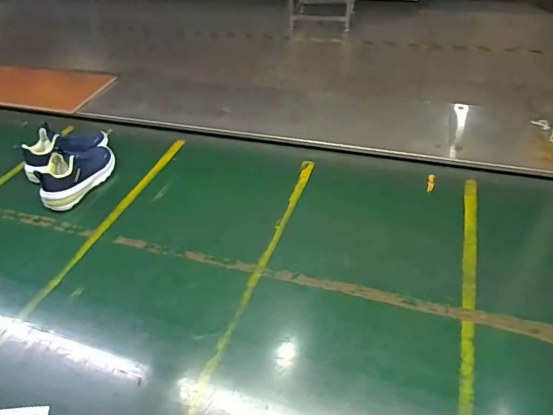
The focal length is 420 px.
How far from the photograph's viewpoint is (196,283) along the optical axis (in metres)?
0.738

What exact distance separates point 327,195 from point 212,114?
0.455 m

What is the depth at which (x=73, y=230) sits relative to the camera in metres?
0.864

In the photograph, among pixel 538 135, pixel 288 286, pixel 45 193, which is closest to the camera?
pixel 288 286

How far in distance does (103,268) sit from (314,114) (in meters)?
0.651

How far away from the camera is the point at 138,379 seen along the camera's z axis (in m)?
0.607

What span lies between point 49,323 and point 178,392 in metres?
0.265

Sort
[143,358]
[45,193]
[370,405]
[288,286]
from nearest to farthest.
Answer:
[370,405], [143,358], [288,286], [45,193]

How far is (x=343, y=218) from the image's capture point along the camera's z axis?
839 mm

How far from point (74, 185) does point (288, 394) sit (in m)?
0.634

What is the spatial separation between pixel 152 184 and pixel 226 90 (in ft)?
1.226

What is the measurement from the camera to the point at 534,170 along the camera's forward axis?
885 mm

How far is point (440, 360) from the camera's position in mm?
602

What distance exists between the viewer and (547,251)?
1034 mm

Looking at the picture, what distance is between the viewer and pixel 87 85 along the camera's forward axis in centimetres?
123.5

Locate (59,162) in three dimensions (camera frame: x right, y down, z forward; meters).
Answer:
(-0.464, -0.097, 0.891)

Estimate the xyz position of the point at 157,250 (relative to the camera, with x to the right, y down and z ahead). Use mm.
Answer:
(-229, 82, 805)

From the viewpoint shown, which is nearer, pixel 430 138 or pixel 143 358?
pixel 143 358

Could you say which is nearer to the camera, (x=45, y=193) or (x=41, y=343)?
(x=41, y=343)

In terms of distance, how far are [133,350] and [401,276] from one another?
1.493ft

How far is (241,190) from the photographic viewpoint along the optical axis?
3.031ft

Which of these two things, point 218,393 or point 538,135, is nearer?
point 218,393

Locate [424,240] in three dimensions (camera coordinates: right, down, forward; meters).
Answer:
(0.274, 0.060, 0.791)
